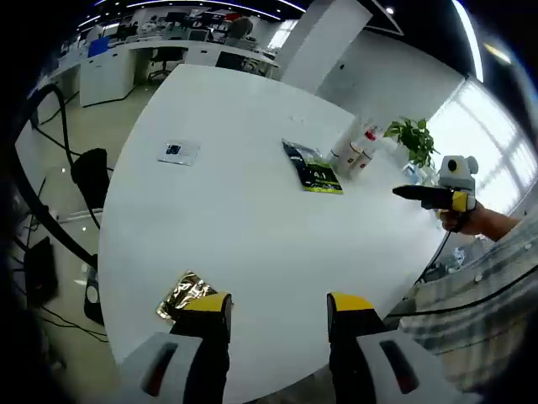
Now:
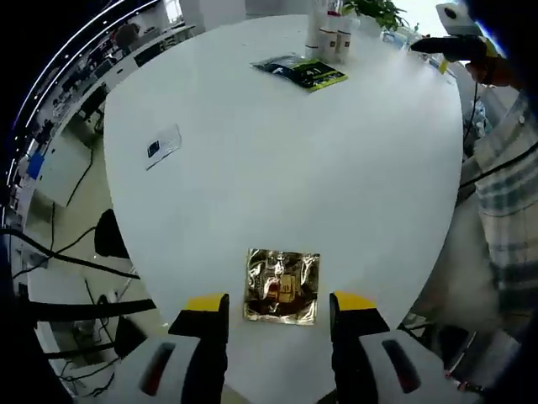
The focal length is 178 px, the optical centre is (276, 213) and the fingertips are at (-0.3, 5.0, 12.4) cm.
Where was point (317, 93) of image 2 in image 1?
[310, 194]
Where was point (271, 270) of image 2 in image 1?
[194, 293]
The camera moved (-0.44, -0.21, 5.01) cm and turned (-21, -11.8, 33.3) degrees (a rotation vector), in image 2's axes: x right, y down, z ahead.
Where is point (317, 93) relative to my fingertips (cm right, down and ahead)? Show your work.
In image 1: (310, 194)
Lens distortion: too large to triangulate
Depth: about 21.9 cm
Right of the camera: about 6.1 cm
Down from the camera: about -17.9 cm
Offset = (right, down, depth) - fingertips = (6.1, -17.9, 21.9) - (-0.3, 5.0, 12.4) = (6.4, -22.9, 9.5) cm
If I closed now, would that point be between the fingertips? no
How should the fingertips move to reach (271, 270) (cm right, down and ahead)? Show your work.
In image 1: (194, 293)
Lens distortion: too large to triangulate
Depth: about 14.5 cm
Right of the camera: about -0.5 cm
Down from the camera: about 4.9 cm
Offset = (right, down, depth) - fingertips = (-0.5, 4.9, 14.5) - (-0.3, 5.0, 12.4) = (-0.2, -0.1, 2.1) cm
If I closed now, would that point be between the fingertips? no
